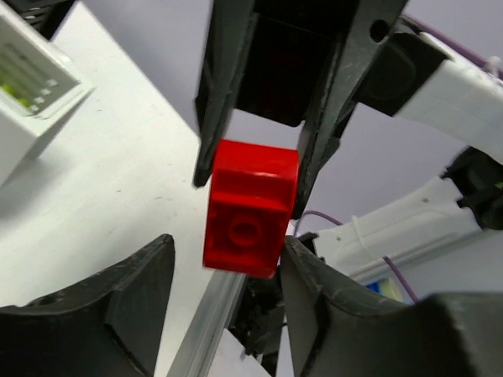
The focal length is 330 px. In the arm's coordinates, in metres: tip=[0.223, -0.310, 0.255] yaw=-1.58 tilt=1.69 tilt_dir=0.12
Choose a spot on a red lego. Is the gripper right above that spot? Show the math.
Red lego: pixel (254, 180)
Going straight down, the gripper lands at: (226, 241)
Error right in the image ≈ -0.020 m (as if seen from straight overhead; perspective puts the point's pixel right of the landing spot)
Error up in the image ≈ -0.003 m
Image right, in the arm's axes = (cos(yaw), sin(yaw)) = (cos(-1.58), sin(-1.58)) = (-0.009, -1.000)
Image up, in the arm's axes = (-sin(yaw), cos(yaw)) = (1.000, -0.009)
Move = error right · image right + error up · image up = -0.020 · (-0.009, -1.000) + (-0.003) · (1.000, -0.009) = (-0.003, 0.020) m
Goal = tip + move = (0.223, -0.310) + (-0.003, 0.020) = (0.220, -0.290) m
Distance to move = √((-0.003)² + 0.020²) = 0.02022 m
Lined up (within 0.02 m)? 0.02022 ≥ 0.02, so no
